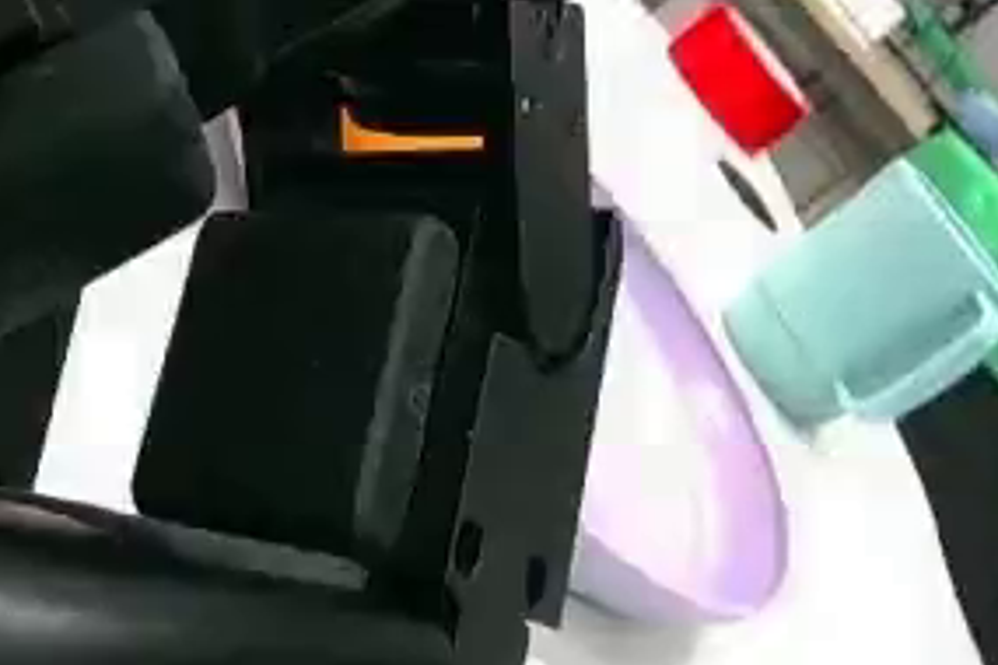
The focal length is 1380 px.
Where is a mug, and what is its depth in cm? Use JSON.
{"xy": [877, 302], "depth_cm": 52.6}
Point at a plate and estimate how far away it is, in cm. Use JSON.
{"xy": [702, 488], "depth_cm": 37.0}
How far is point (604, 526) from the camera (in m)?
0.328
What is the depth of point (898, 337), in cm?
52.5
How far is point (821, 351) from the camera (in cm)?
53.8
